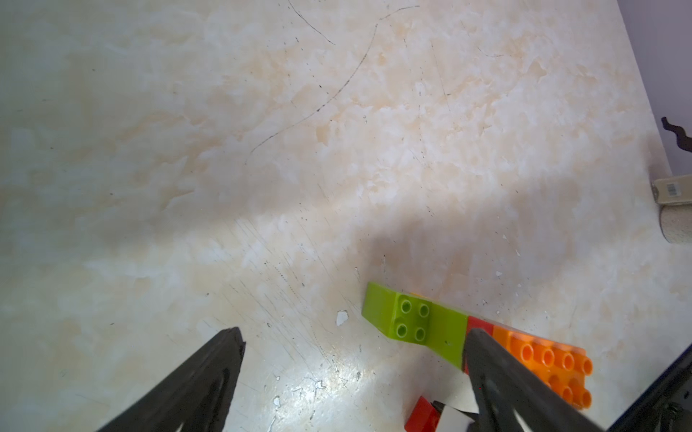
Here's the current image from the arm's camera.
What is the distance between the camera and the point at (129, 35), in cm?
The point at (129, 35) sits about 19.9 cm away.

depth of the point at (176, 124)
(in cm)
Roughly 20.3 cm.

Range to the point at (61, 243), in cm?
The point at (61, 243) sits about 17.1 cm away.

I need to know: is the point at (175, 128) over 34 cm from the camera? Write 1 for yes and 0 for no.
0

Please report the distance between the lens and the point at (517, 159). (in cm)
About 32.4 cm.

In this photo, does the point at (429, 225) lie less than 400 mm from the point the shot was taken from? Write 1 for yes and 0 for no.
1

